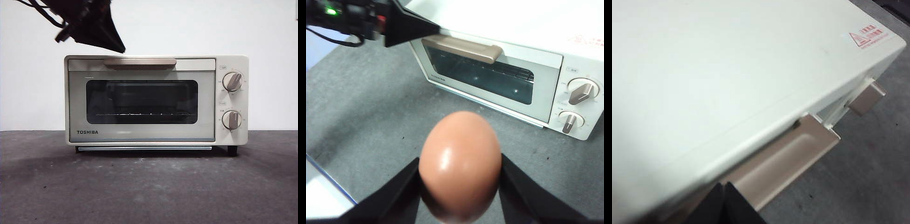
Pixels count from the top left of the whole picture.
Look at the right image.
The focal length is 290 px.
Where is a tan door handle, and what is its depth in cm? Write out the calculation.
Pixel: (791, 159)
Edge pixels: (770, 146), (794, 179)
Size in pixels = √((794 - 770)² + (179 - 146)²) = 41 px
Actual size ≈ 2.3 cm
Depth = focal length × actual size / size in pixels = 290 × 2.3 / 41 = 16.3 cm
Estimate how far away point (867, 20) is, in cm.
26.9
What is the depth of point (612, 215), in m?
0.116
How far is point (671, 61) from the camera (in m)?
0.174
